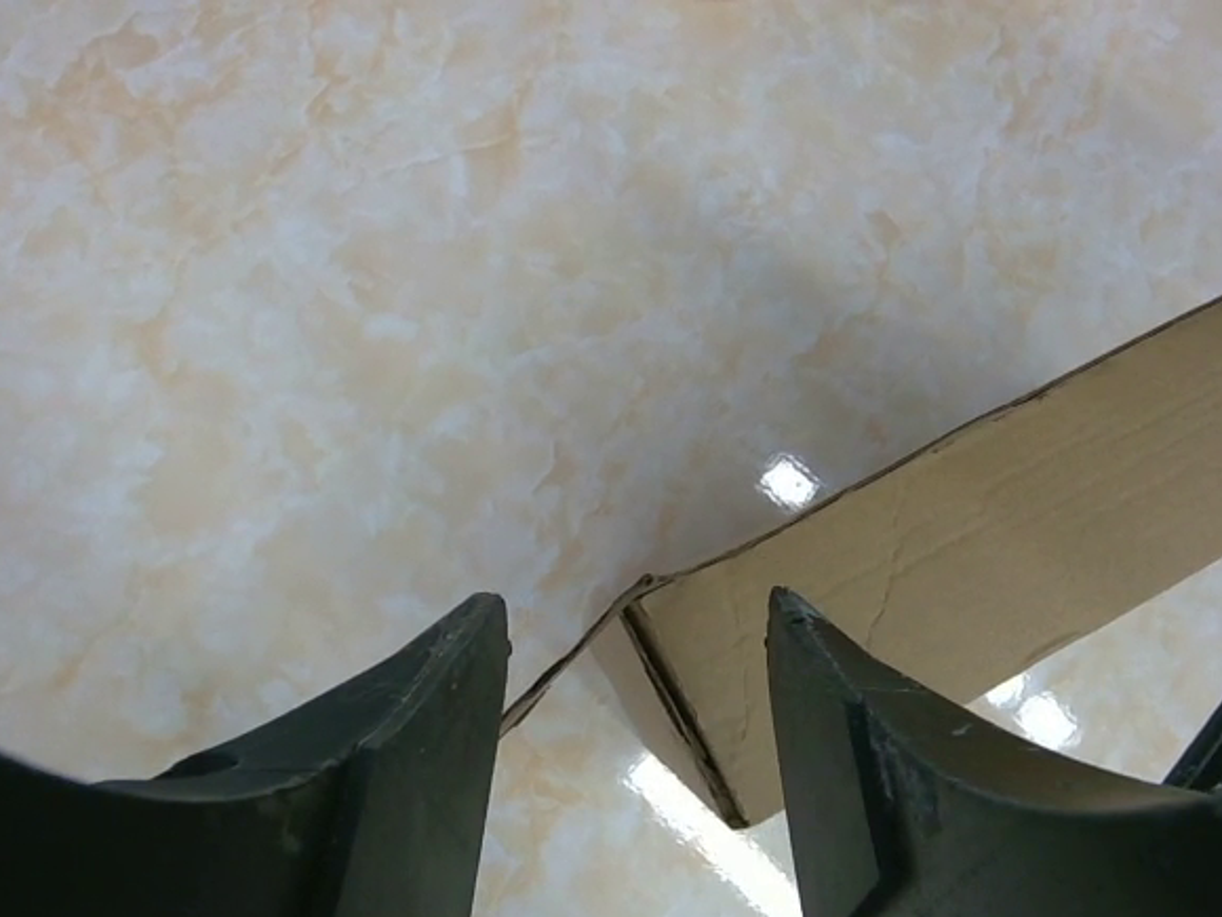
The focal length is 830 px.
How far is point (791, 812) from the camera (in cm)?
12.4
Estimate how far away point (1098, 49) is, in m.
0.464
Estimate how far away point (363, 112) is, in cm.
42.3
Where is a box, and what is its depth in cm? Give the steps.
Pixel: (1060, 511)
Opposite edges: (885, 472), (989, 686)
Size in pixels = sqrt((989 - 885)^2 + (686 - 472)^2) = 238 px
Actual size ≈ 5.9 cm
Depth = focal length * actual size / size in pixels = 830 * 5.9 / 238 = 20.6 cm
